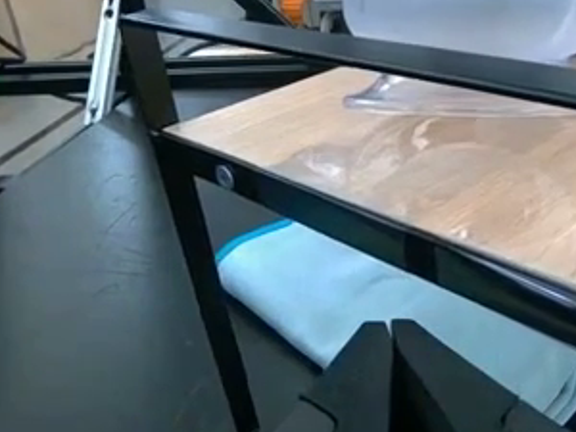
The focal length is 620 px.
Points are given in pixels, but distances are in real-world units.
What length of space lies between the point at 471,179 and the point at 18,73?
2.582 ft

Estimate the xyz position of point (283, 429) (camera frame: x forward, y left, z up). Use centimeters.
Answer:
(6.6, 0.0, -2.3)

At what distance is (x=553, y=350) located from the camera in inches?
10.66

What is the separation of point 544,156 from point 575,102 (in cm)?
6.9

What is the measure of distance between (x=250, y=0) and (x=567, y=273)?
64.8 cm

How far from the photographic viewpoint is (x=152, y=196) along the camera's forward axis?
0.492 m

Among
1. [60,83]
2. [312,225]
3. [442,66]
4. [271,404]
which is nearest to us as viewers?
[442,66]

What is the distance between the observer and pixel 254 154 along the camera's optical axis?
0.559 feet

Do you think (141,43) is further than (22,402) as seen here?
No

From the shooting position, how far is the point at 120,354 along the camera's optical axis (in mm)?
328

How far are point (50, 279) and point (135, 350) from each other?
102mm

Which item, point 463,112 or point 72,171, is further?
point 72,171

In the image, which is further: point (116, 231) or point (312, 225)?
point (116, 231)

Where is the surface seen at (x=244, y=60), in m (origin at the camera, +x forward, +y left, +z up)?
(0.746, 0.050, 0.183)

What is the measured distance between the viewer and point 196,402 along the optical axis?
11.51 inches

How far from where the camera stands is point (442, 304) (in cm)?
31.4

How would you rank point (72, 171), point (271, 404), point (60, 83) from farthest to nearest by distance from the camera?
point (60, 83) > point (72, 171) > point (271, 404)

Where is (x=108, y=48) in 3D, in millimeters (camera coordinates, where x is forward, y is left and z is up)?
(690, 193, 180)

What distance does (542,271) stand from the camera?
0.109 meters

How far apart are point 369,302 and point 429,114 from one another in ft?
0.520

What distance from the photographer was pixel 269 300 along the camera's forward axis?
33.0 centimetres

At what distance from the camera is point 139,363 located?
0.320 metres

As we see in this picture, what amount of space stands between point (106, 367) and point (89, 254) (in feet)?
0.400
